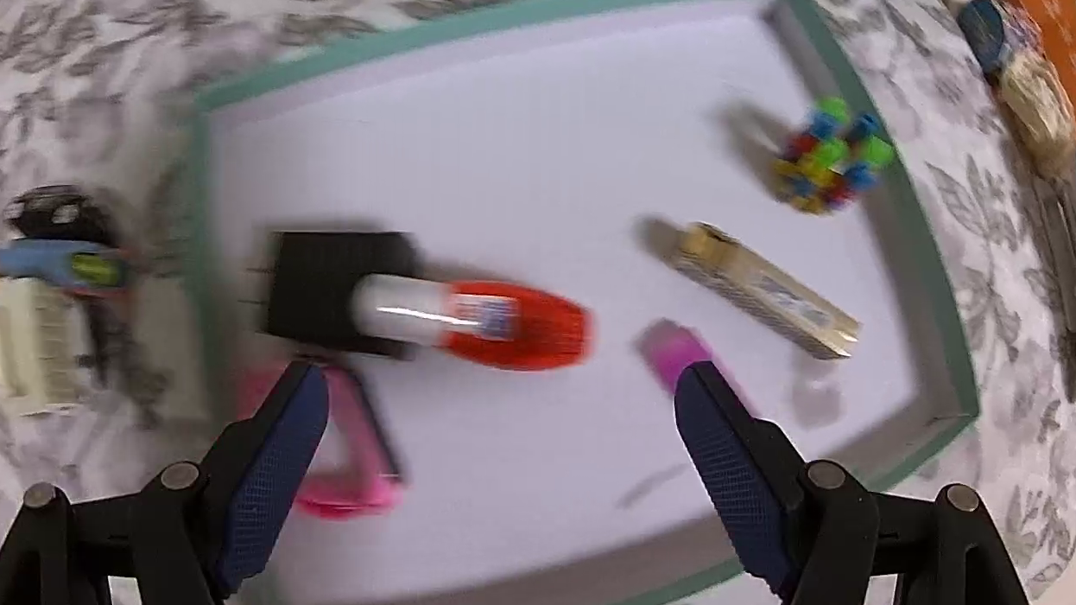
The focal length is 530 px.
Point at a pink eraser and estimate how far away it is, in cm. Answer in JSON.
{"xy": [677, 351], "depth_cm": 18.6}
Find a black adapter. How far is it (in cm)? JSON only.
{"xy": [319, 295], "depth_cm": 17.0}
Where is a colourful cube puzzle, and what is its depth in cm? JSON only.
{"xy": [832, 156], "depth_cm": 17.3}
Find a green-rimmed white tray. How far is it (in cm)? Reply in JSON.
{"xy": [932, 257], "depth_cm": 17.6}
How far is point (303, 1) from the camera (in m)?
0.250
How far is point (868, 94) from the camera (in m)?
0.196
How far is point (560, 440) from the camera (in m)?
0.181
